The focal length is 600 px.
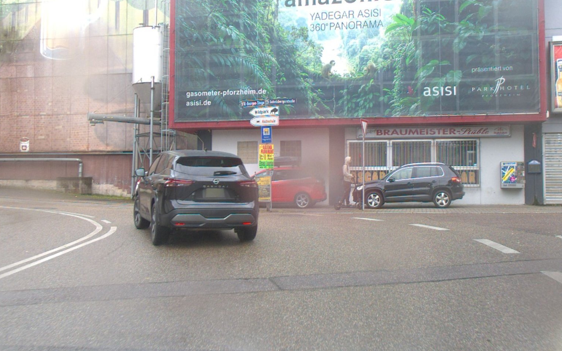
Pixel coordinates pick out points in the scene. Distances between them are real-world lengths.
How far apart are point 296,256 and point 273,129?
13.1m

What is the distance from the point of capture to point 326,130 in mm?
26524

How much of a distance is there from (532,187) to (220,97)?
45.0 feet

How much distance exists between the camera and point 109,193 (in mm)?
36697

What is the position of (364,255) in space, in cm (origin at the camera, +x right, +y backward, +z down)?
(130, -930, 118)

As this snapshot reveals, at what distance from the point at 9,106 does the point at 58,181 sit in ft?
22.2

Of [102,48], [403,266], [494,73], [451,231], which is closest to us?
[403,266]

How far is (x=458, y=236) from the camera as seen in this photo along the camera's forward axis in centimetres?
1099

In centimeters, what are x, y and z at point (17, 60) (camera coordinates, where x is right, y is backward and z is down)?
(-1689, -3838, -703)

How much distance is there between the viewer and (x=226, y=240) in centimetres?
980

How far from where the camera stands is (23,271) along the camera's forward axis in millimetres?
8185

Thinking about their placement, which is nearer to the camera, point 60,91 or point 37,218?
point 37,218

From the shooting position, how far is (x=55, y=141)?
125 ft

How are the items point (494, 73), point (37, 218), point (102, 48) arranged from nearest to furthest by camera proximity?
point (37, 218), point (494, 73), point (102, 48)

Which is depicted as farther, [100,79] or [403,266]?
[100,79]

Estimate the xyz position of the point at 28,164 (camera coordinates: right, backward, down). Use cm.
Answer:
(-1597, -3795, -65)

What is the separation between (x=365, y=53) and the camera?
25124 mm

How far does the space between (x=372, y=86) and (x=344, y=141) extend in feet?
8.89

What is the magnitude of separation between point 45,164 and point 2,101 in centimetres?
521

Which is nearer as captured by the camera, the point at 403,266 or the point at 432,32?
the point at 403,266

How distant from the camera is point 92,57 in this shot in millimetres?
37402

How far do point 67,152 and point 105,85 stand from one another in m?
4.62

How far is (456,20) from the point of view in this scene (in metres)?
24.3
